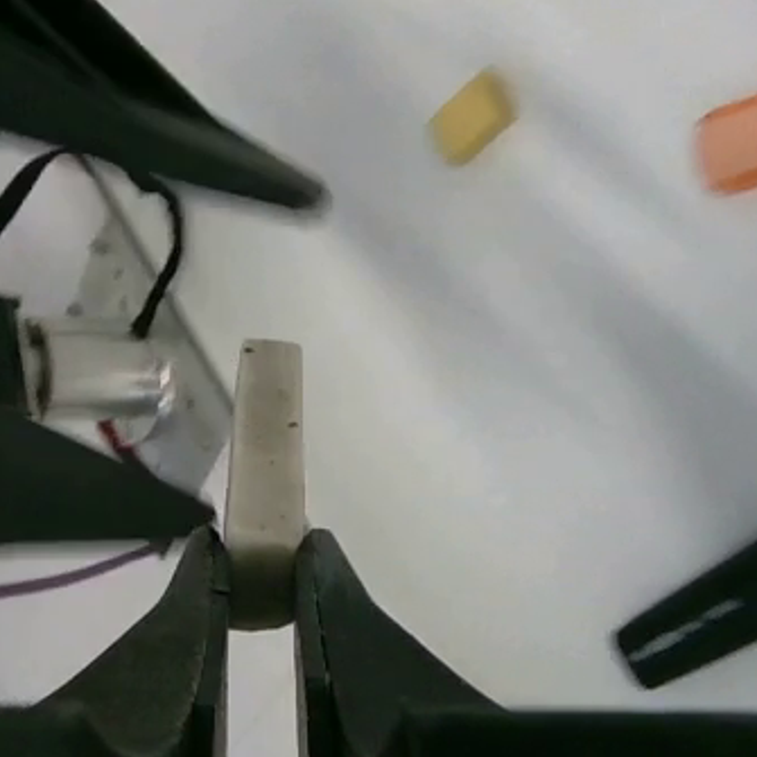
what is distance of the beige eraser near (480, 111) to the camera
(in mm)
about 353 millimetres
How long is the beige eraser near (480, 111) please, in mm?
about 36 millimetres
